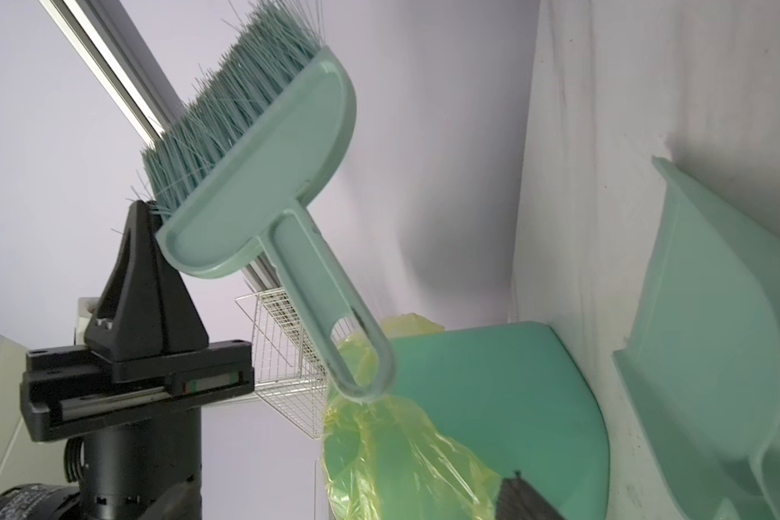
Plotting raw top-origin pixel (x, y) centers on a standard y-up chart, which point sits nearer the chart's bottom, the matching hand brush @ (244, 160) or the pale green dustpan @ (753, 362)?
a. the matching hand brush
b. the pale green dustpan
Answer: a. the matching hand brush
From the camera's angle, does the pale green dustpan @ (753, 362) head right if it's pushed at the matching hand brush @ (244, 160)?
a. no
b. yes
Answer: a. no
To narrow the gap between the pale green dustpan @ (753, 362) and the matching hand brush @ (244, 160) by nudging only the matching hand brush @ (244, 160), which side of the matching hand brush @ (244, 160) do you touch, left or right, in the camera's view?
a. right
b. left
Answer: b. left
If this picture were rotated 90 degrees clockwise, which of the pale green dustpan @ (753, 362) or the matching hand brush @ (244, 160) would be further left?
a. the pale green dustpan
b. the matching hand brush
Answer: a. the pale green dustpan
